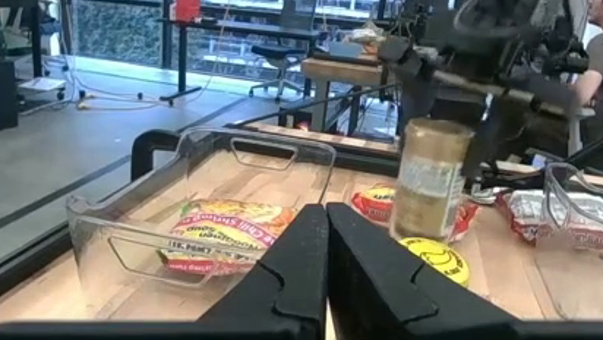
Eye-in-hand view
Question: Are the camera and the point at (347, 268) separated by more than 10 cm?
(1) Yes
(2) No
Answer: (2)

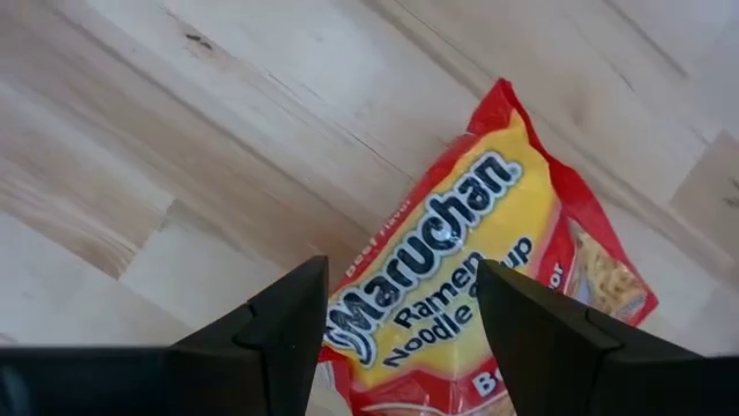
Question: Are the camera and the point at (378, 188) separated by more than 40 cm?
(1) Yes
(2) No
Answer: (2)

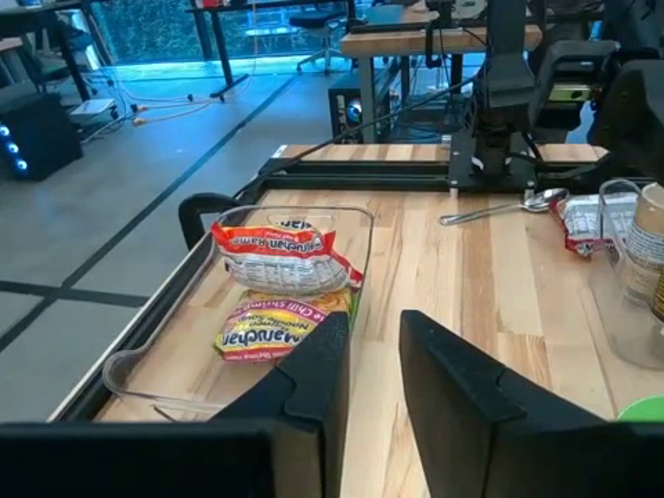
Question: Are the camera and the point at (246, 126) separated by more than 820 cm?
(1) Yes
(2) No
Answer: (2)

